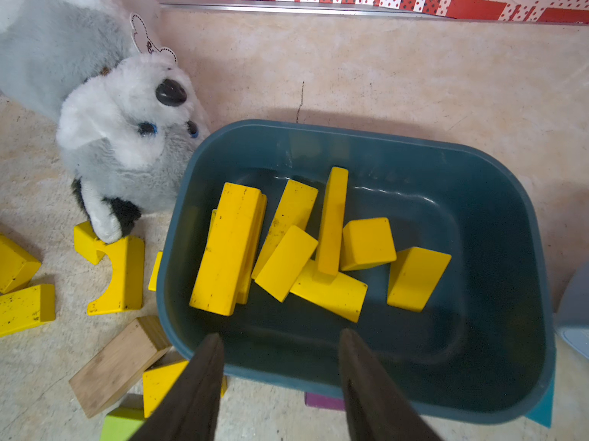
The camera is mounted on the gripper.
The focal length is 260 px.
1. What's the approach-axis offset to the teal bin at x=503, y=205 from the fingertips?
109 millimeters.
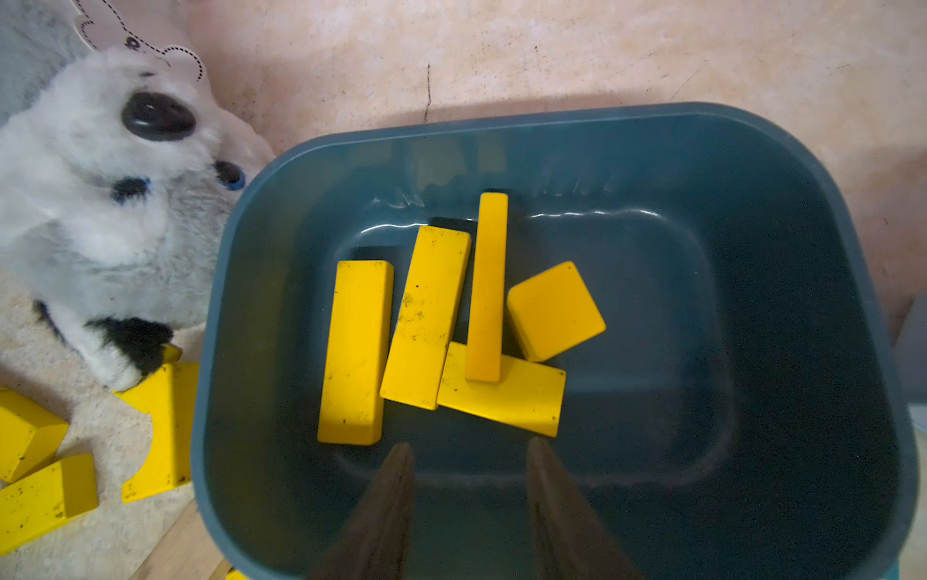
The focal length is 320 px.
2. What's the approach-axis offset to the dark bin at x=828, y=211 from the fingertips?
55 millimeters.
